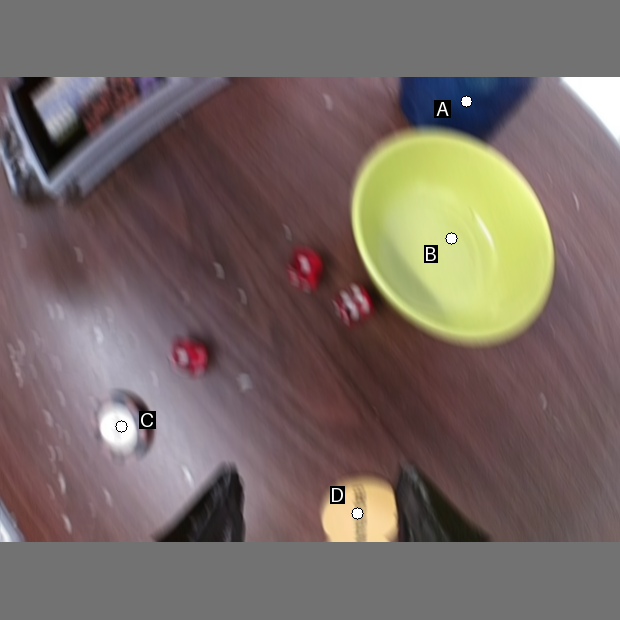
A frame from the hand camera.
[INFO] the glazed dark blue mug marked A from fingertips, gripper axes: 4 inches to the right, 5 inches up, 5 inches forward.
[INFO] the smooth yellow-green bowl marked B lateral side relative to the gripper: Right.
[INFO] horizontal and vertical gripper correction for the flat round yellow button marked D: 1 inch to the right, 3 inches down.
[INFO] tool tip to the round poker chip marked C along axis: 2 inches.
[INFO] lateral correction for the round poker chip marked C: 5 inches to the left.
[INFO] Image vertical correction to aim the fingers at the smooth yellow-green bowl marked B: Up.
